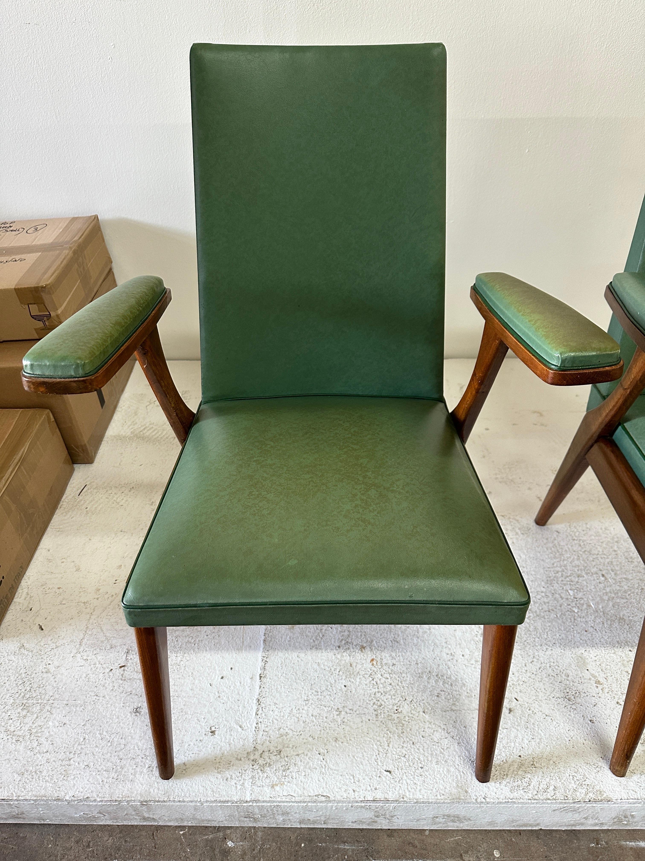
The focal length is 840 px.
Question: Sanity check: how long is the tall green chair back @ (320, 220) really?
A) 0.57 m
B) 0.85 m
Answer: A

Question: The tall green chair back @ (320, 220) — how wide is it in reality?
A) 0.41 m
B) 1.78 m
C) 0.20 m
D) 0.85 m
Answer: A

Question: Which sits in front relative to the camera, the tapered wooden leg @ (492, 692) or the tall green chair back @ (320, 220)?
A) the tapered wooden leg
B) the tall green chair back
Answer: A

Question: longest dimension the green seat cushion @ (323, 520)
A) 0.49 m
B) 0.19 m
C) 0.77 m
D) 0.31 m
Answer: A

